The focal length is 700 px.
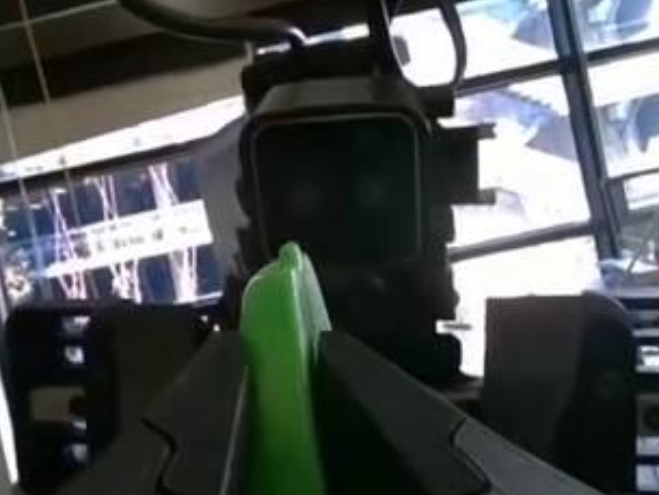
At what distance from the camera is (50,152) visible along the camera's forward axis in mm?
3435

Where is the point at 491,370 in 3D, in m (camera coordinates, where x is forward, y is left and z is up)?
(0.158, -0.034, -0.026)

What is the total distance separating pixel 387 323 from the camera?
0.625ft

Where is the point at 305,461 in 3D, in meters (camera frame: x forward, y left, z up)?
(0.089, 0.003, -0.027)

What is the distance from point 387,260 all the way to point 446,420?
0.114m

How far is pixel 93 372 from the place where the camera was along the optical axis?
0.564ft

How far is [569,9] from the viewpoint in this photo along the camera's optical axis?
3.610 m

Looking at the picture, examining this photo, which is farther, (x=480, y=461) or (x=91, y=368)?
(x=91, y=368)

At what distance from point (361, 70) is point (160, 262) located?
3406 millimetres

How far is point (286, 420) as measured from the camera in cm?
9.1

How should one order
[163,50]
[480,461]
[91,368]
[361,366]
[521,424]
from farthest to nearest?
[163,50]
[91,368]
[521,424]
[361,366]
[480,461]

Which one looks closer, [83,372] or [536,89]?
[83,372]

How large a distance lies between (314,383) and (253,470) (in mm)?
14

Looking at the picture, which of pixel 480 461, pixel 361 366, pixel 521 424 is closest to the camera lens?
pixel 480 461

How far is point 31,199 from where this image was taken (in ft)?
11.293

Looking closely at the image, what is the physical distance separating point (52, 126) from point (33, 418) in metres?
3.574

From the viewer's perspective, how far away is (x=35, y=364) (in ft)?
0.594

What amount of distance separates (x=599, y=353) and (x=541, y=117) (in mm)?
3705

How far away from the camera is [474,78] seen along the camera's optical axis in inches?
142.83

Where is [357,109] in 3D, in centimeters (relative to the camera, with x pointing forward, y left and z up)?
(18.1, -0.6, 3.5)

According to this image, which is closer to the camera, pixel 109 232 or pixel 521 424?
pixel 521 424

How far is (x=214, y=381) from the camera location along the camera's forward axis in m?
0.083

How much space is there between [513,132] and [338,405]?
373.7 cm
